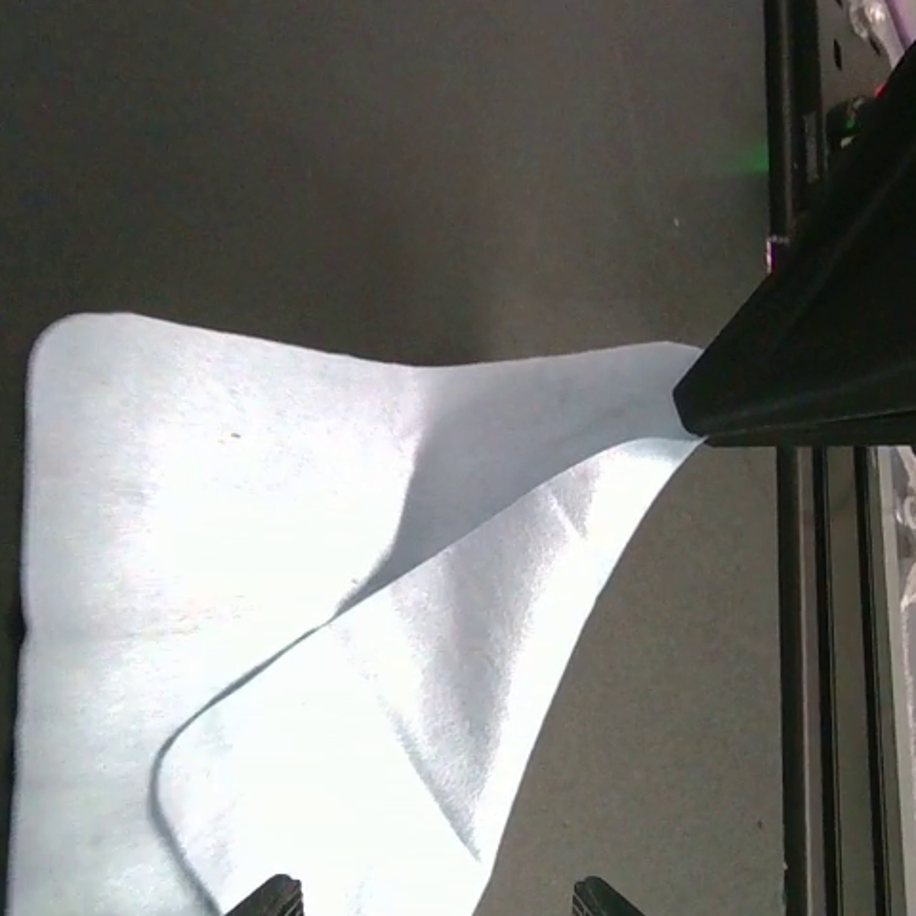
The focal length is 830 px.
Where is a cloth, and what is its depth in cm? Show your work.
Location: (327, 535)
Endpoints: (26, 612), (577, 634)
Size in pixels = sqrt((577 - 26)^2 + (634 - 612)^2) = 551 px
Real size: about 9.3 cm
Distance from the camera = focal length * real size / size in pixels = 830 * 9.3 / 551 = 14.0 cm
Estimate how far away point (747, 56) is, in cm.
30.8
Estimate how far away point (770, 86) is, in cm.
31.6
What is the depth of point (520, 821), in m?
0.167
